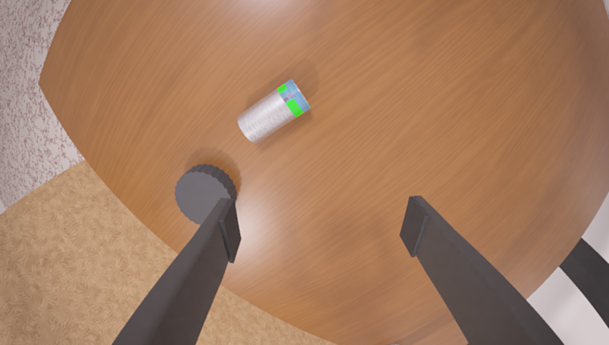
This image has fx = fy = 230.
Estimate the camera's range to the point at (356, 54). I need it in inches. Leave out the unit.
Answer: 6.3
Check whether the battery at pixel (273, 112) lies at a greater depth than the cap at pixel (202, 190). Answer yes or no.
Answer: no
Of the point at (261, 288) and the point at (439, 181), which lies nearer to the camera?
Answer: point at (439, 181)
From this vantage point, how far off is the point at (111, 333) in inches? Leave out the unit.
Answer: 9.7
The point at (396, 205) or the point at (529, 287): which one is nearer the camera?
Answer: point at (396, 205)
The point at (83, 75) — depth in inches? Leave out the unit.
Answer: 5.8
